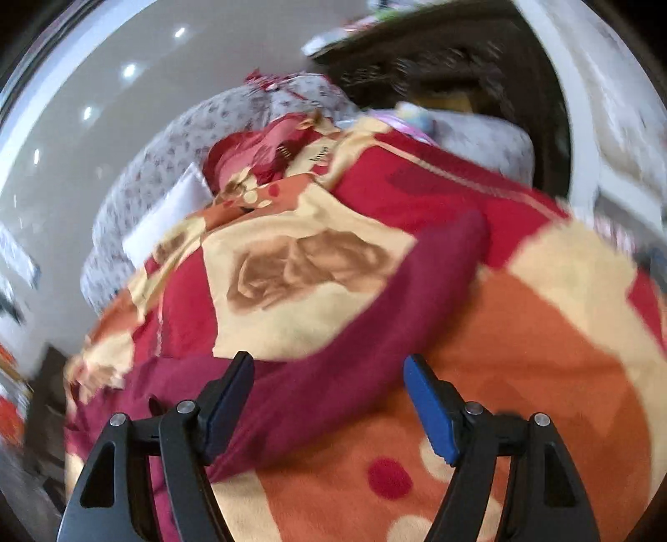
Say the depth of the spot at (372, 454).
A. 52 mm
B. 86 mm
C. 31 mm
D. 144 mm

D

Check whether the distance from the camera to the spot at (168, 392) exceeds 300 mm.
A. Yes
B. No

B

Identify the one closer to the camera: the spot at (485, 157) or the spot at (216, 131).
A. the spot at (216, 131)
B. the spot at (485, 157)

B

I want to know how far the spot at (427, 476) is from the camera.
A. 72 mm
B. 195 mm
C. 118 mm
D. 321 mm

C

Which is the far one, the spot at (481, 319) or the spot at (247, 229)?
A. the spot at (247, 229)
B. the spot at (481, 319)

A

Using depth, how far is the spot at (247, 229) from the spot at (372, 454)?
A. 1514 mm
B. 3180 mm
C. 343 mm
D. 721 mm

C

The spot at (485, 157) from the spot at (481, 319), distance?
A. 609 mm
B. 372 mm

B

